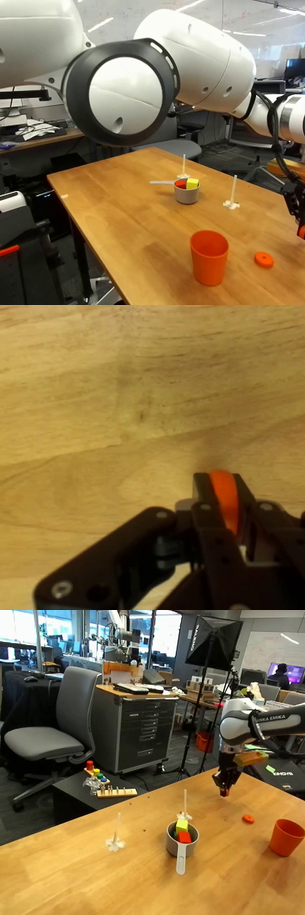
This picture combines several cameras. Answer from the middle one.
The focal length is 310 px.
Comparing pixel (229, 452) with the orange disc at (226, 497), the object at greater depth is pixel (229, 452).
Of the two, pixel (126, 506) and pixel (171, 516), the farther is pixel (126, 506).
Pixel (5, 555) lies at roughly 8.1 inches from the camera.
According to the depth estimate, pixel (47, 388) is 7.2 inches from the camera.
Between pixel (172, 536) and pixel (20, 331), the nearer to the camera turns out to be pixel (172, 536).
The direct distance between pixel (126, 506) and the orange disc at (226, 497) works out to 2.8 inches.
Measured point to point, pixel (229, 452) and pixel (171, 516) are 3.1 inches apart.
